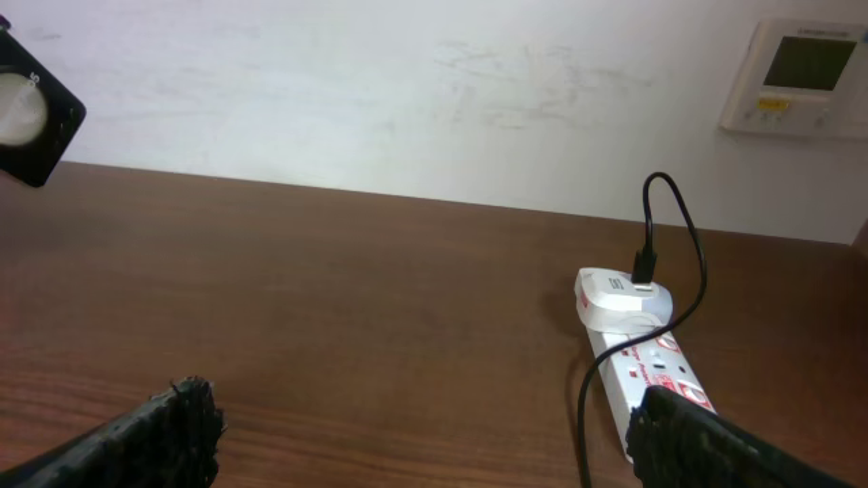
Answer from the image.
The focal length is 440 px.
Lining my fingers up with the white adapter at <625, 309> takes a sideways move of 15 centimeters right.
The forward offset of the white adapter at <625, 309> from the gripper's fingertips along the gripper's pointing direction is 22 centimeters.
